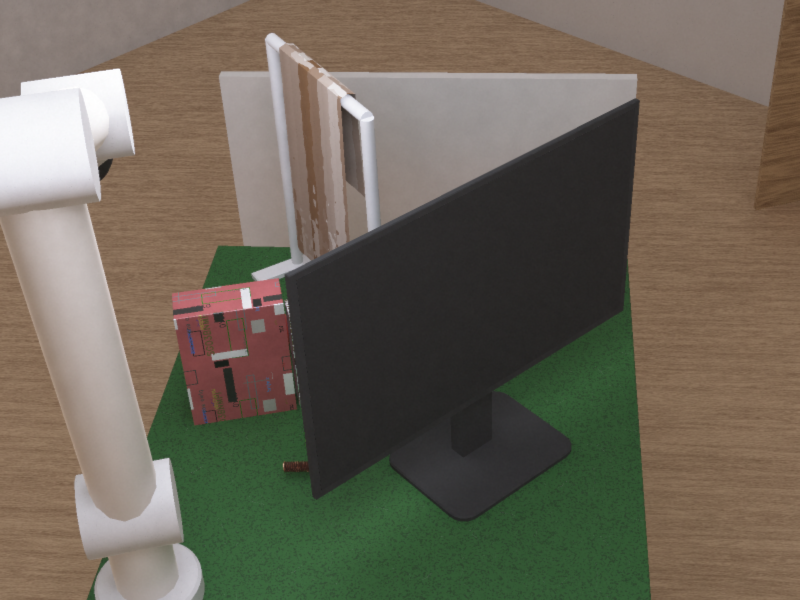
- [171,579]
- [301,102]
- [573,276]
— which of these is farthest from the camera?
[301,102]

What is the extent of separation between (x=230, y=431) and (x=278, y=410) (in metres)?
0.077

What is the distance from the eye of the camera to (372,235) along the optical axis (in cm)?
142.1

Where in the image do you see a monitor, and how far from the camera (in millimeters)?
(463, 320), 1603 millimeters

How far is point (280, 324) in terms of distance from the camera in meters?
1.774

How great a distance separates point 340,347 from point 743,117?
2882 mm

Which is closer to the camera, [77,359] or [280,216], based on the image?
[77,359]

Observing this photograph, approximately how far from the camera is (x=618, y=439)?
1.794 metres

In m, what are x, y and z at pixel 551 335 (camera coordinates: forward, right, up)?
(1.751, 0.210, -0.049)

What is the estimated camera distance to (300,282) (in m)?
1.379

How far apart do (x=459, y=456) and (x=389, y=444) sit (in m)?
0.179

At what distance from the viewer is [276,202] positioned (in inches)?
94.21

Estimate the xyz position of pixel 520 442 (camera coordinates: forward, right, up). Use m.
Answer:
(1.784, 0.170, -0.201)

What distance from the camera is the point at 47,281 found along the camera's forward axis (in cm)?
117.2

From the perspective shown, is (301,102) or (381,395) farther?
(301,102)

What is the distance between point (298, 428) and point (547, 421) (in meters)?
0.362

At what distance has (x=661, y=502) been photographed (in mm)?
2743

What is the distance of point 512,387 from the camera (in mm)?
1892
